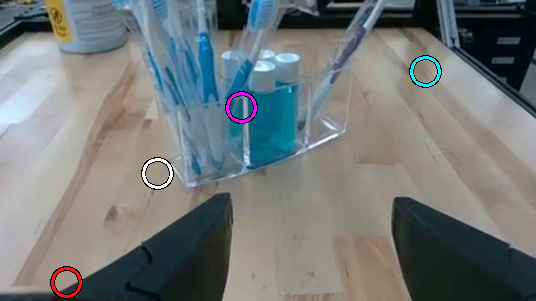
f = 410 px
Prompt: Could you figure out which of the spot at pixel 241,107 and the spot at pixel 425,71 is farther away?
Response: the spot at pixel 425,71

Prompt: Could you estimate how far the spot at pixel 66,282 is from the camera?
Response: 28.1 cm

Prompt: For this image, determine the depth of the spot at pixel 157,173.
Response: 37.8 cm

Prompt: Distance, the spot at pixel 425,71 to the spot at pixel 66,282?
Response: 50.7 cm

